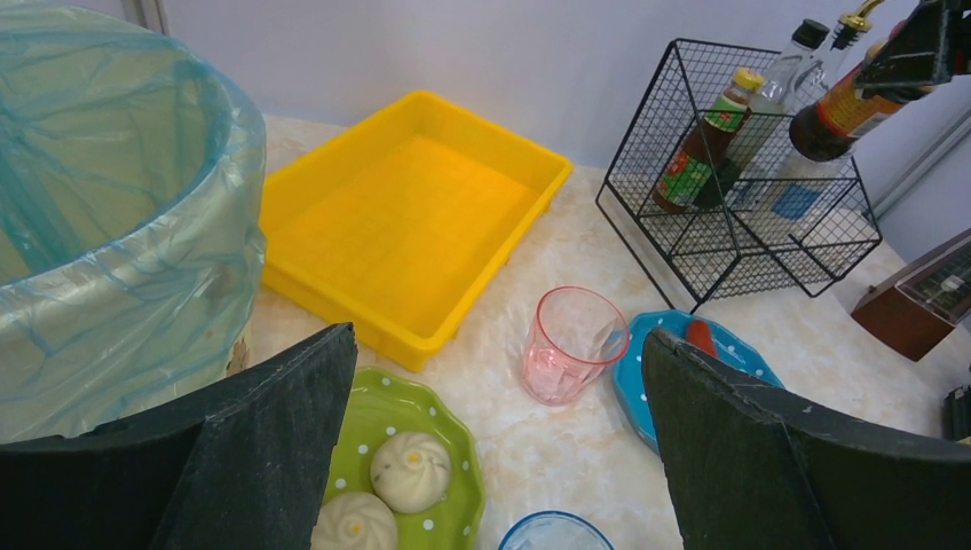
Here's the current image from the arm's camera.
How far to go forward till I'm level with the green dotted plate at pixel (441, 431)? Measure in cm. Leave out the unit.
=> 8.4
Which way is the green dotted plate at pixel (441, 431), left or right of the gripper jaws?
=> left
